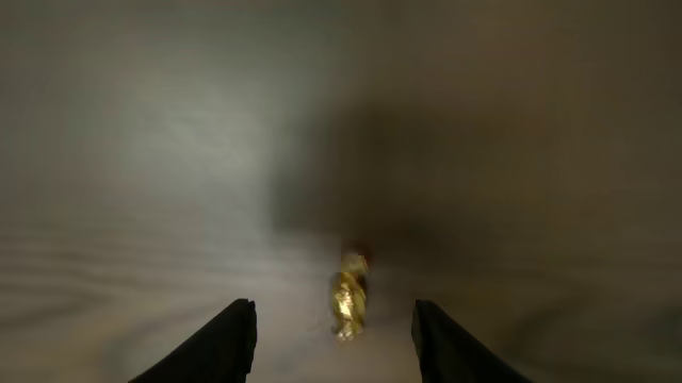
Question: Does the ray from the fingers go within 3.4 cm of the gold foil-wrapped candy at [348, 285]?
Answer: Nope

Question: How far forward until the jaws are level with the gold foil-wrapped candy at [348, 285]? Reply in plain English.
Answer: To be level with the gold foil-wrapped candy at [348, 285], the gripper must still advance 7.0 cm.

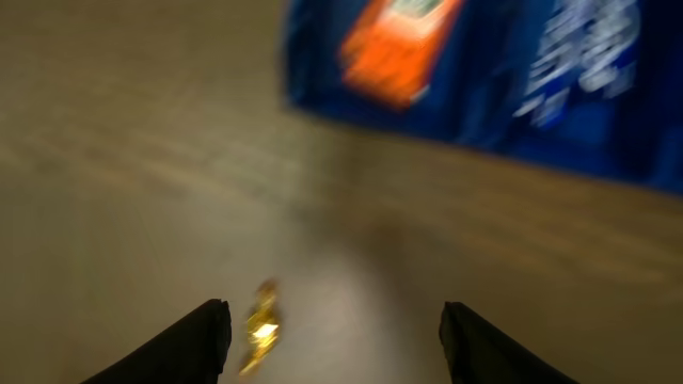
Question: How far forward until the jaws are level with the gold foil-wrapped candy at [264, 321]? Reply in plain English.
Answer: To be level with the gold foil-wrapped candy at [264, 321], the gripper must still advance 8.3 cm.

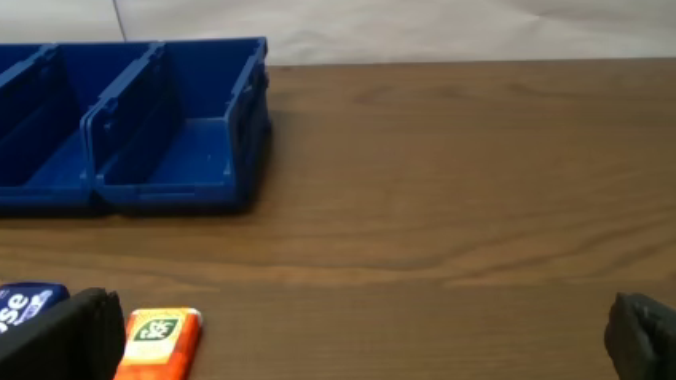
Question: How far forward until the jaws are level with the blue plastic three-compartment tray at [31, 126]? Reply in plain English.
Answer: To be level with the blue plastic three-compartment tray at [31, 126], the gripper must still advance 29.8 cm.

